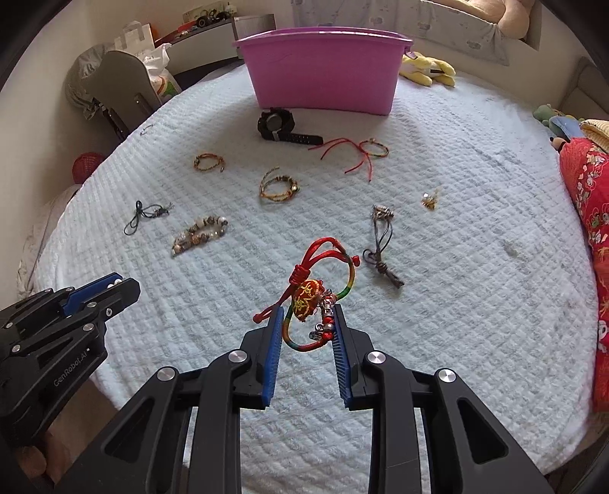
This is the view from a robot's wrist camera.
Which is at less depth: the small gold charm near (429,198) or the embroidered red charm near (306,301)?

the embroidered red charm

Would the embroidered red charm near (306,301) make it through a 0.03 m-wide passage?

yep

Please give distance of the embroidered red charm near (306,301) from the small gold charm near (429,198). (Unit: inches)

10.1 in

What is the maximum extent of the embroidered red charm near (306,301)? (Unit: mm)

22 mm

